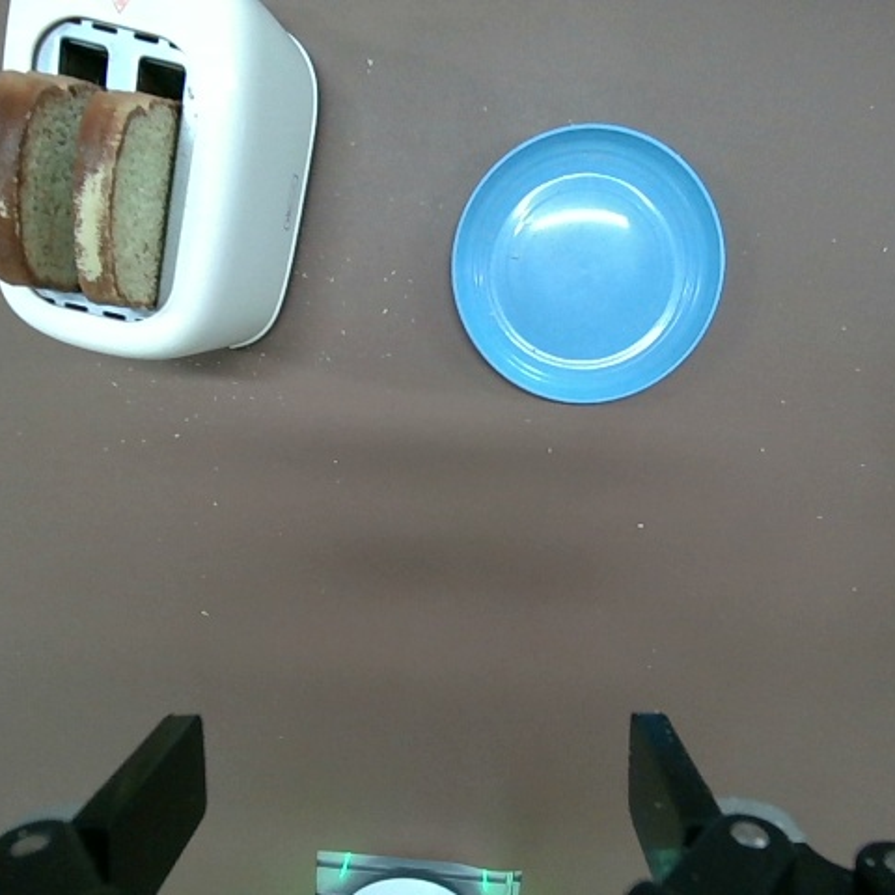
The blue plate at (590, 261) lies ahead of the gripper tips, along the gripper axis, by 0.395 meters.
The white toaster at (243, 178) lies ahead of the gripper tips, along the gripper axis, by 0.259 meters.
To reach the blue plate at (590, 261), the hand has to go right.
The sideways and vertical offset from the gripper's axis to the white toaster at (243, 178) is 0.115 meters left and 0.197 meters up.
